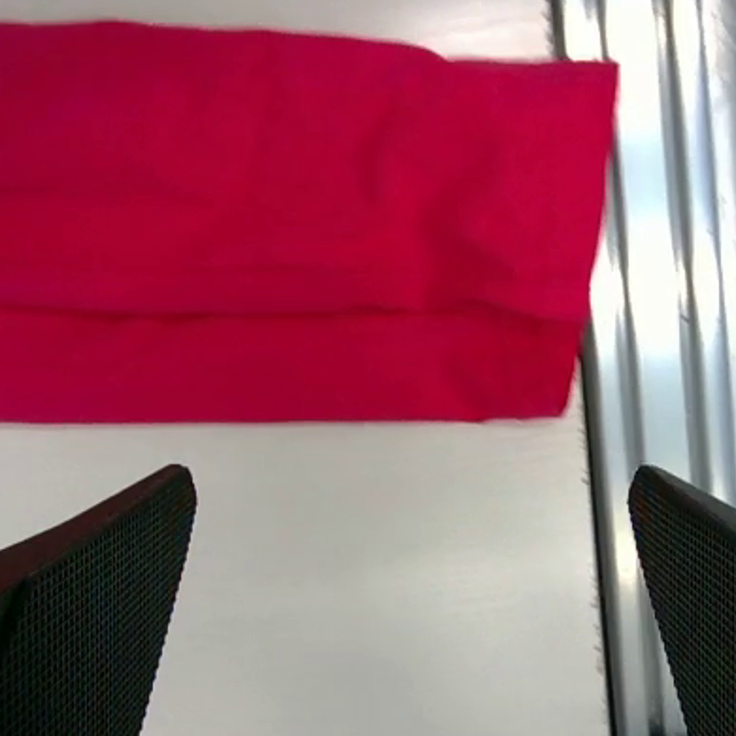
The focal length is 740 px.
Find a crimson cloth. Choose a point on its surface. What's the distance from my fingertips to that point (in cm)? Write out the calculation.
Where the fingertips would meet: at (409, 487), depth ≈ 14.9 cm
Crimson cloth: at (104, 221), depth ≈ 31.3 cm
Forward = object depth − fingertip depth = 31.3 − 14.9 = 16.4 cm
Right of the fingertips ≈ -13.3 cm
Down from the fingertips ≈ -9.3 cm
Total distance = √(forward² + right² + down²) = √(16.4² + (-13.3)² + (-9.3)²) = 23.1 cm
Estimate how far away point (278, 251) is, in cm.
31.1
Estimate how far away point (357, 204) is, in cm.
31.1
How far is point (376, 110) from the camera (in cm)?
30.9
